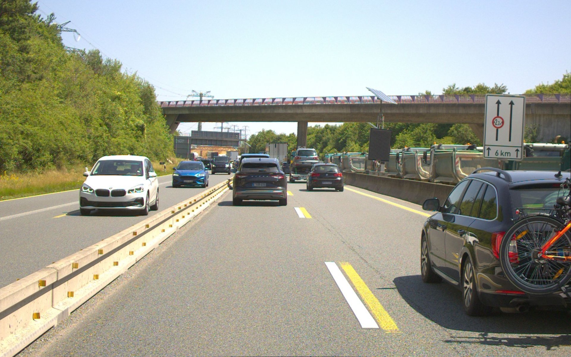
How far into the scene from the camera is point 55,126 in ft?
182

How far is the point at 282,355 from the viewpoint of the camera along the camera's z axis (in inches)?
314

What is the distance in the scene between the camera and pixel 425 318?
9876mm

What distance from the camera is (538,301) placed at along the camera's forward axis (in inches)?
338

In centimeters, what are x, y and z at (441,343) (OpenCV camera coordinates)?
(133, 140, 853)

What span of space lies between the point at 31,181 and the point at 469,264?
122 ft

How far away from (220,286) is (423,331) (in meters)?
3.81

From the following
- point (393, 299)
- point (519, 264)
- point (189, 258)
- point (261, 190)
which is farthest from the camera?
point (261, 190)

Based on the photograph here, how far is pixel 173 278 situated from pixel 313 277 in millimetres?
1805

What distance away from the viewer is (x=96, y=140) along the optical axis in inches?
2846

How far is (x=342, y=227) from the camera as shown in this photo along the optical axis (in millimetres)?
23078

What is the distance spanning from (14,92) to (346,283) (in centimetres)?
4023

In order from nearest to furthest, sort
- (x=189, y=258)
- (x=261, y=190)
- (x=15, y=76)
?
(x=189, y=258) < (x=261, y=190) < (x=15, y=76)

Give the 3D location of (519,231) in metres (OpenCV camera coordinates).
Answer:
(1.90, 0.45, 8.20)

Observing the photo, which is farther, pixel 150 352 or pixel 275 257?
pixel 275 257

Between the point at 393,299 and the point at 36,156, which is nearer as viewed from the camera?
the point at 393,299

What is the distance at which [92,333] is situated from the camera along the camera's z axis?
8.84m

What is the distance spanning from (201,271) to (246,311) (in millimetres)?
3605

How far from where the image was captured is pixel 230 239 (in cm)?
1933

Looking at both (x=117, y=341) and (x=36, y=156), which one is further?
(x=36, y=156)

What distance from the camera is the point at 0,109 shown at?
153 ft

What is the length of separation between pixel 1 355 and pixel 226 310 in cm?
344

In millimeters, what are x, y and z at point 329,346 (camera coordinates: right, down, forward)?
(378, 1390, 8302)
